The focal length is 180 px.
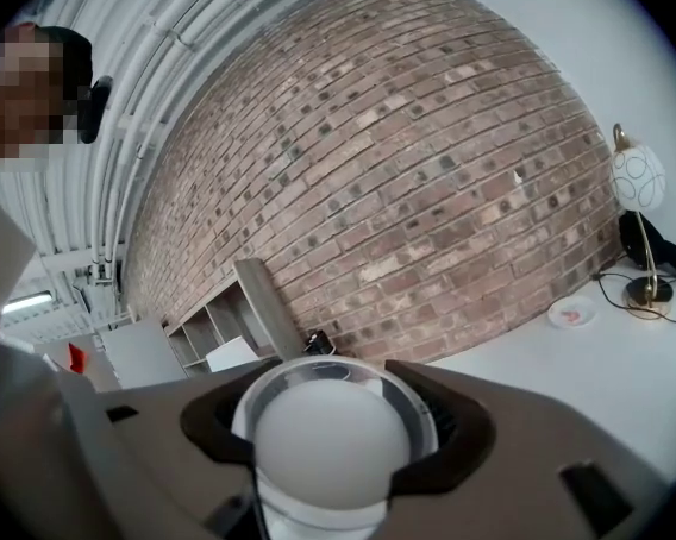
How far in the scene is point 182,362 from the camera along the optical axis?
2.644 ft

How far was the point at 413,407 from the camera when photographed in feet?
0.211

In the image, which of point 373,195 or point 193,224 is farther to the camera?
point 193,224

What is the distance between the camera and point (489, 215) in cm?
39.4

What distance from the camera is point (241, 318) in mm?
723

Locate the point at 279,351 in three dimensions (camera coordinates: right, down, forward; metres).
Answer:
(-0.186, 0.259, 0.522)

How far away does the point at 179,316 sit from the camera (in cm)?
102.6

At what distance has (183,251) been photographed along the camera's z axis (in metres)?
0.852

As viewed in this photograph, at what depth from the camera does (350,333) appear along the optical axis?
585mm

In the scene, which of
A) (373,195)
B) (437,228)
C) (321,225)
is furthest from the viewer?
(321,225)

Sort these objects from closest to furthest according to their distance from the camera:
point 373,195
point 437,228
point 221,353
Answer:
point 221,353 < point 437,228 < point 373,195

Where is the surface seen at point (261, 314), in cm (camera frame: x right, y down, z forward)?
(-24.4, 14.2, 53.3)

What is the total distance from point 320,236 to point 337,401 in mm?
515

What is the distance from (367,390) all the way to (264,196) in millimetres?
680

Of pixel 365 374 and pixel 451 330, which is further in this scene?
pixel 451 330

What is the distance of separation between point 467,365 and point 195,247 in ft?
4.100

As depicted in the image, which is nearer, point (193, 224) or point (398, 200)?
point (398, 200)

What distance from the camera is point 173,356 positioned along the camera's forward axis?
3.382 feet

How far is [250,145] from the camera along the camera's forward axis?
1.936ft

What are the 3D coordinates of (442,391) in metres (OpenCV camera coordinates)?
(0.044, 0.051, 0.061)

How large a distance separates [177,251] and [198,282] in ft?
0.932

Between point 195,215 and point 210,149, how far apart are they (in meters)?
0.346

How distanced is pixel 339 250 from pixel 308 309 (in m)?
0.242
